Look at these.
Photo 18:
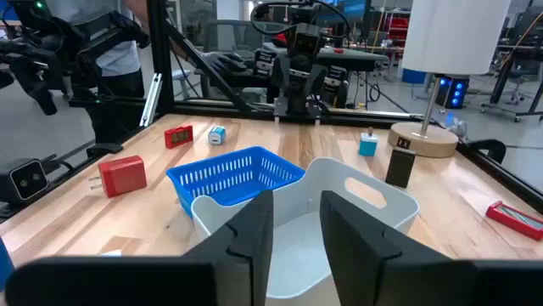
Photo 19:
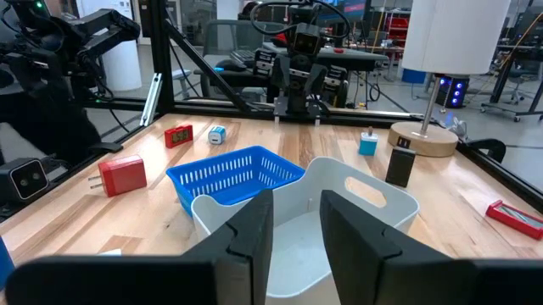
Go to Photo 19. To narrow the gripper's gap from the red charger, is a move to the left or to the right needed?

left

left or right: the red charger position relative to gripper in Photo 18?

right

